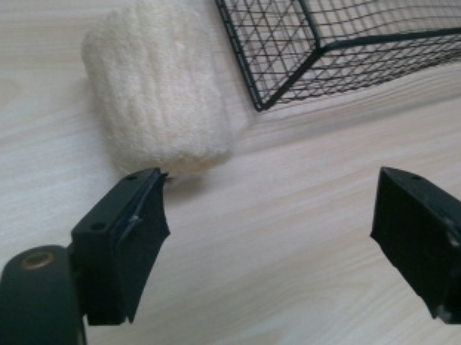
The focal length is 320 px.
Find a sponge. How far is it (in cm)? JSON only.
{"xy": [157, 82], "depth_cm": 14.1}
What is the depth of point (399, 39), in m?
0.168
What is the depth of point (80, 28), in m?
0.196
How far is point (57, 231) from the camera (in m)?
0.164
